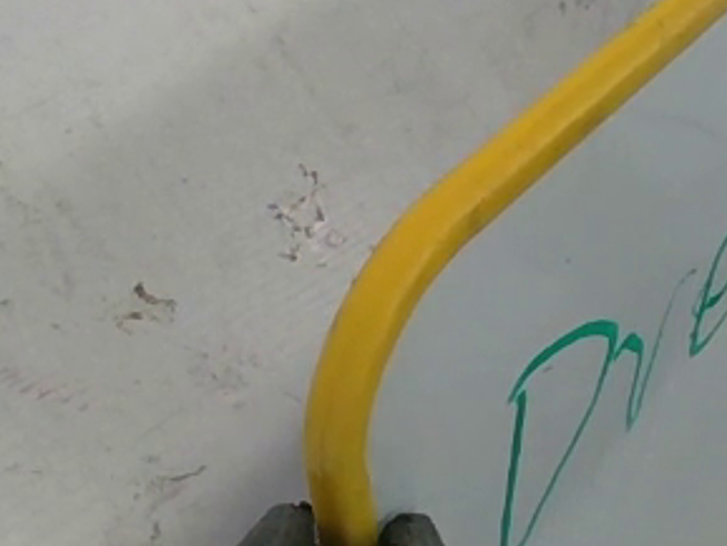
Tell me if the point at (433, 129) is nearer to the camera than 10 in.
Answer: no
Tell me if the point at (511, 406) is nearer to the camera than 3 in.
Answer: no
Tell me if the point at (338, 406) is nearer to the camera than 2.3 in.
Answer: no
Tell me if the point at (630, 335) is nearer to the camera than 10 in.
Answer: yes
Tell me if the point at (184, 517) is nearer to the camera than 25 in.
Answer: yes
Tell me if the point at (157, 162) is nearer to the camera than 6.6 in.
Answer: no
